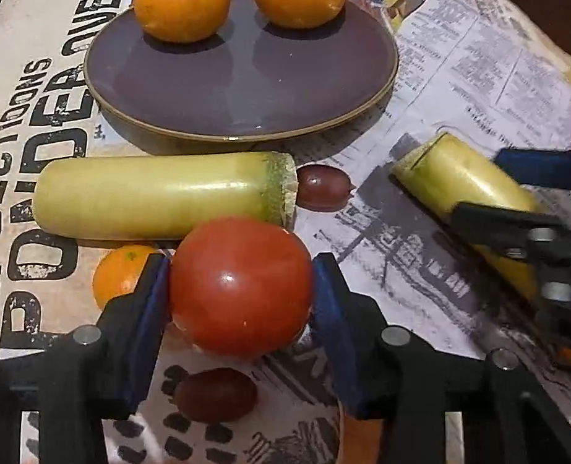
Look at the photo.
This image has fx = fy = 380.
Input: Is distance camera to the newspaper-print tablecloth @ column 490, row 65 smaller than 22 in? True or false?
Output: true
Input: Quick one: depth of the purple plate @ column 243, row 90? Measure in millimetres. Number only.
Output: 201
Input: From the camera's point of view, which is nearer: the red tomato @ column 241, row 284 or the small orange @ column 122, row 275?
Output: red tomato
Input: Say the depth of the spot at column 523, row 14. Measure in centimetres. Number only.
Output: 28.1
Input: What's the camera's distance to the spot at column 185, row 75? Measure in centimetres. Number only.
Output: 20.5
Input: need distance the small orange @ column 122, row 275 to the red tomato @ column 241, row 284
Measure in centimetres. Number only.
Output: 5.3
